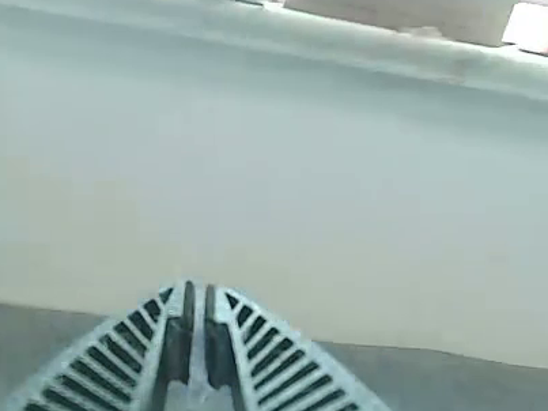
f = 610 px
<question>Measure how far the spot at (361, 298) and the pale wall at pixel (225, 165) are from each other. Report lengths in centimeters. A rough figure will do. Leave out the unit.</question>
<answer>15</answer>
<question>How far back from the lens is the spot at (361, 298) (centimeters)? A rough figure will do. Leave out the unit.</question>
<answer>50</answer>
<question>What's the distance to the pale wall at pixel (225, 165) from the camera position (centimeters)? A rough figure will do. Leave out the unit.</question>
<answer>46</answer>
